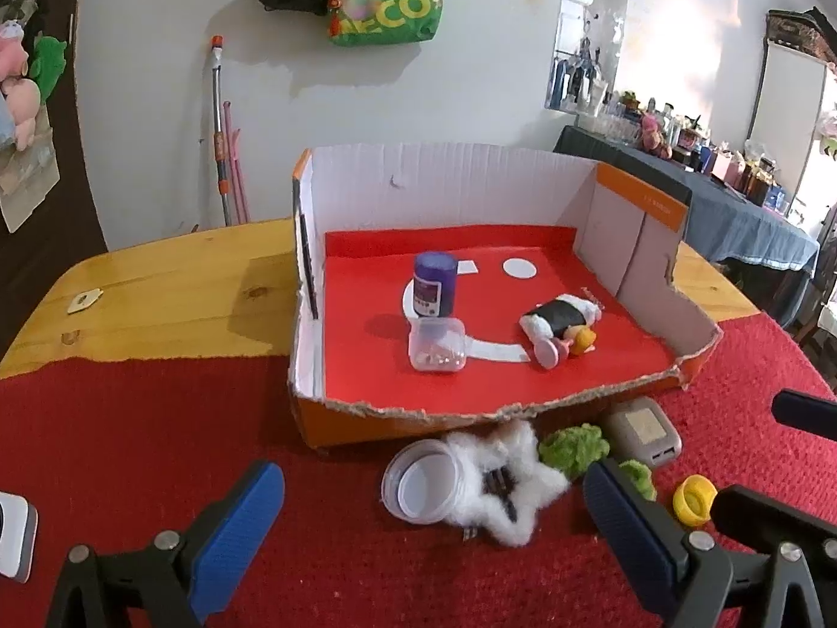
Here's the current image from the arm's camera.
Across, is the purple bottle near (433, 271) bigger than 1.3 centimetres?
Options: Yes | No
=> Yes
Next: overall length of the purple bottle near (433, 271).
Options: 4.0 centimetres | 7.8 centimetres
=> 4.0 centimetres
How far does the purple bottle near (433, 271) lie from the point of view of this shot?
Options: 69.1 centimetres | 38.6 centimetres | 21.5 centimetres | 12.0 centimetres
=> 21.5 centimetres
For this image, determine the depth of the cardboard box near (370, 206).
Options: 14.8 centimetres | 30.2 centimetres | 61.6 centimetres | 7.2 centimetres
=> 30.2 centimetres
